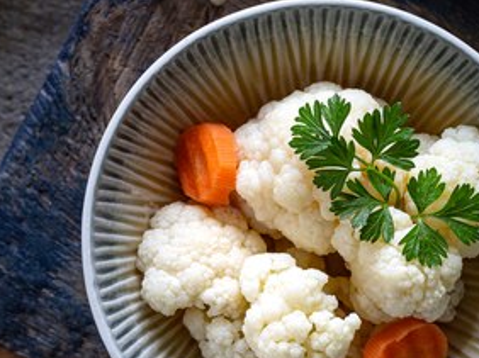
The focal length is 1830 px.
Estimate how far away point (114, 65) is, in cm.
63.3
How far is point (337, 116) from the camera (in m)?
0.568
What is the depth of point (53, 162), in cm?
63.5
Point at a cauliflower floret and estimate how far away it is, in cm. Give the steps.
Pixel: (286, 172)
Edges: (279, 234), (299, 90)
Span in pixels = sqrt((299 - 279)^2 + (234 - 90)^2) = 145 px
True span ≈ 4.7 cm
Distance = focal length * true span / span in pixels = 1830 * 4.7 / 145 = 59.3 cm
